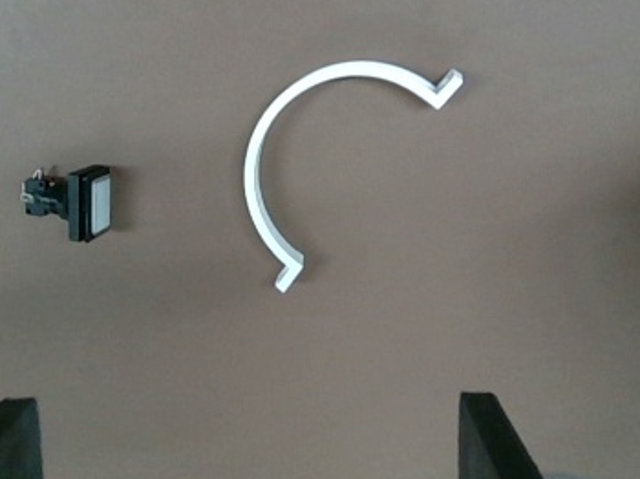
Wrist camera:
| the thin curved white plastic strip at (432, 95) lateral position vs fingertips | 0.100 metres to the right |
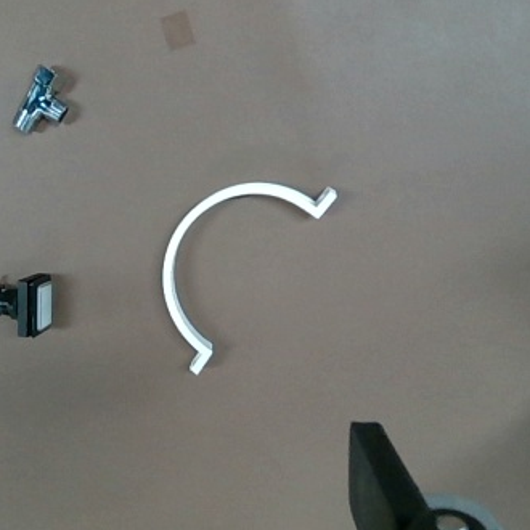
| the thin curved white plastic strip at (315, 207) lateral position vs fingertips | 0.100 metres to the right |
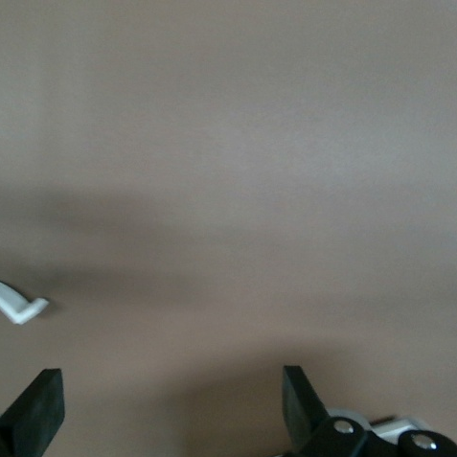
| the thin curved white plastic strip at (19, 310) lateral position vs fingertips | 0.168 metres to the left |
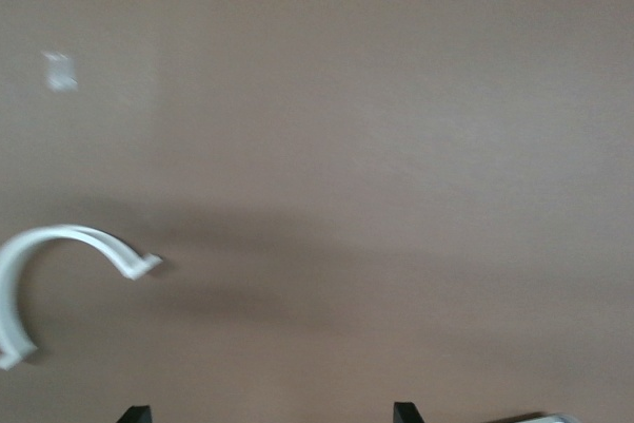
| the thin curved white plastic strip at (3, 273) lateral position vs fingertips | 0.281 metres to the left |
